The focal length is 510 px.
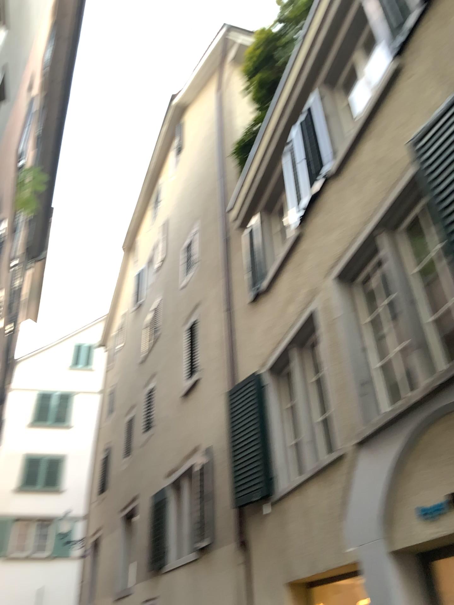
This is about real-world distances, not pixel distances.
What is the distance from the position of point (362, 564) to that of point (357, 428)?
3.54 ft

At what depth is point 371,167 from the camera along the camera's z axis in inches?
185

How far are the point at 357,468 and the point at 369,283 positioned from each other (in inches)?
64.7

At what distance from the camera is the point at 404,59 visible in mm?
4426

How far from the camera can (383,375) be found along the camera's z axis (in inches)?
172

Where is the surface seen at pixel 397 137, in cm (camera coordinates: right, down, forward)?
(143, -139, 430)

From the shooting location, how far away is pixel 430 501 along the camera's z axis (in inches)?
133

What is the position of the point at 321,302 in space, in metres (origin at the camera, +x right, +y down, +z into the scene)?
(0.92, 0.02, 5.00)

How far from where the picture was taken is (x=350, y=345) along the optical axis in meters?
4.70

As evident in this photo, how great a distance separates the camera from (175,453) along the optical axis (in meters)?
4.08

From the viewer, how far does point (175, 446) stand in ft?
13.7

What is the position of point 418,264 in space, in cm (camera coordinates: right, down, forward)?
(153, -29, 407)

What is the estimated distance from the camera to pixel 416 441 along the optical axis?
3617 millimetres

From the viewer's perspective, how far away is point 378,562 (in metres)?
3.87
